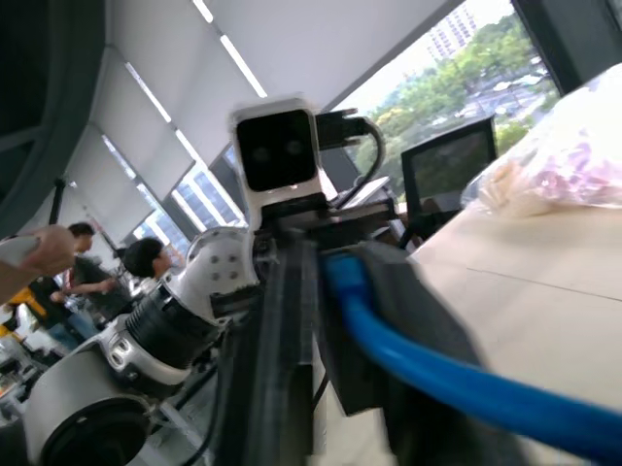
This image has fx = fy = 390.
Of the pair the spot at pixel x=176, y=384 and the spot at pixel x=554, y=170, the one farther out is the spot at pixel x=554, y=170.
Measured point to point, the spot at pixel x=567, y=257 and the spot at pixel x=124, y=365 are 0.427 metres apart.
Comparing the spot at pixel x=567, y=257 and the spot at pixel x=124, y=365, the more distant object is the spot at pixel x=567, y=257.
From the lens, the spot at pixel x=74, y=396 is about 0.232 metres away.
